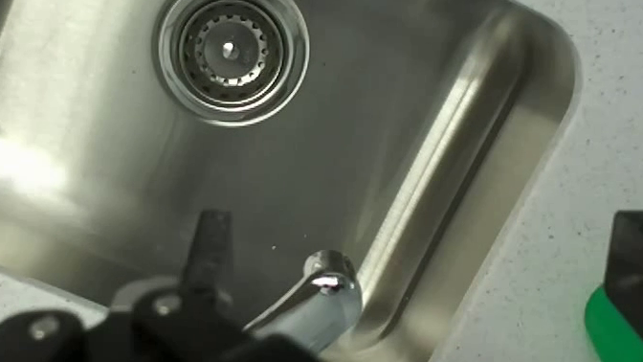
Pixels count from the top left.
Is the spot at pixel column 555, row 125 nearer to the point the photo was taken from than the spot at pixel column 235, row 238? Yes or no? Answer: yes
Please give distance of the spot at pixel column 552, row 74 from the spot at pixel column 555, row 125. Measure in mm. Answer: 46
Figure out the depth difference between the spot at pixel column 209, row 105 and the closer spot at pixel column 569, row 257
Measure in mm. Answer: 119
